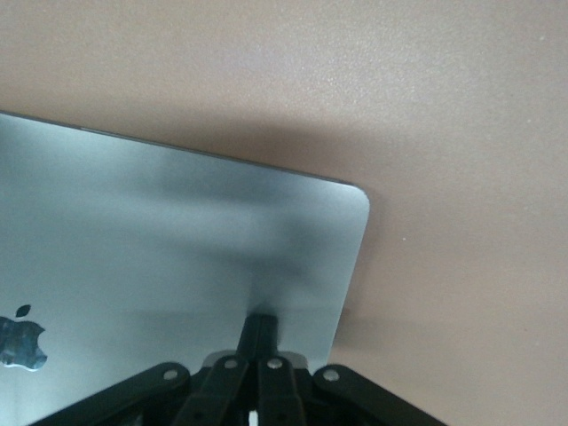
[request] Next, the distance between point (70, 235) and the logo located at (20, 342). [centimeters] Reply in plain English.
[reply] Just about 6.7 centimeters.
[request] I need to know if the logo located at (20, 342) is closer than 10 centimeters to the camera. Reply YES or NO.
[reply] NO
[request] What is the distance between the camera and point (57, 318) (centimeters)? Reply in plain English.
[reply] Maybe 16.4 centimeters.
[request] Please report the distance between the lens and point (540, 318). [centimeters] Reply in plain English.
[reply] Close to 16.4 centimeters.
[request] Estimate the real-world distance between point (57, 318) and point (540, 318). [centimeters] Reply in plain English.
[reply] They're about 23.3 centimeters apart.
